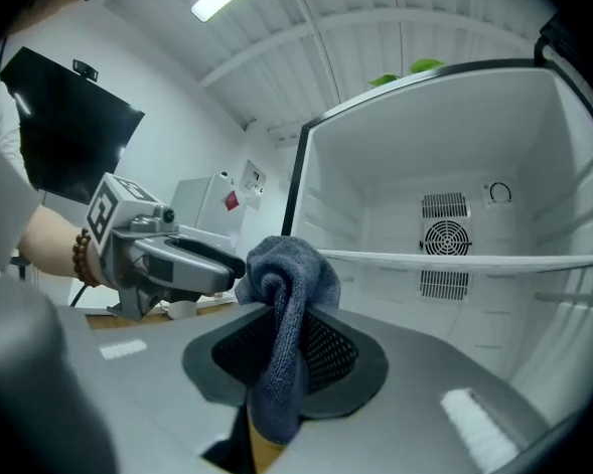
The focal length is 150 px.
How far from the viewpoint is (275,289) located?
3.91 inches

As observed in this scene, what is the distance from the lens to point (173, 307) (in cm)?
33.8

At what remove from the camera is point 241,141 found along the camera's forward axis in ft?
6.297

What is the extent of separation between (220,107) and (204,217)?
1695mm

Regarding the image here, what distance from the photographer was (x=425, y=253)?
0.239 m

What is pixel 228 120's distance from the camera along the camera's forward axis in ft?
5.444

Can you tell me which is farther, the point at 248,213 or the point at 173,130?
the point at 248,213

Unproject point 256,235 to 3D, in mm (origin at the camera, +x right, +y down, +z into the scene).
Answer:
(-631, -13, 2335)

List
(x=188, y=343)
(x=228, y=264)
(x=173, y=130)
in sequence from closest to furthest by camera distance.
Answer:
(x=188, y=343) < (x=228, y=264) < (x=173, y=130)

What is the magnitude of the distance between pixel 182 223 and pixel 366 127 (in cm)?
141.7

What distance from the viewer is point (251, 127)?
2.009m

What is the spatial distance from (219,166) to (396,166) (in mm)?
2006

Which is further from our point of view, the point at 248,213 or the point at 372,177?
the point at 248,213

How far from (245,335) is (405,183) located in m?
0.380

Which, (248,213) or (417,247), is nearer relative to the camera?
(417,247)

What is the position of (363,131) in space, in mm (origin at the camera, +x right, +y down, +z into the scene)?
(106, -162, 196)

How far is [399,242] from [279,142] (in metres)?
2.901

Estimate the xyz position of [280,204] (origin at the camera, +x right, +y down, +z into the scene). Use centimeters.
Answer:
(-31.0, -62.5, 289.0)

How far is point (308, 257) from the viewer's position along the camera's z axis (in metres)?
0.105

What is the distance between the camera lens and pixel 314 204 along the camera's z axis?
0.724ft

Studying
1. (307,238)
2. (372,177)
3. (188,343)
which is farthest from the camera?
(372,177)

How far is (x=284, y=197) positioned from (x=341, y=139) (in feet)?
9.458

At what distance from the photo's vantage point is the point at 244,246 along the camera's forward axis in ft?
6.972
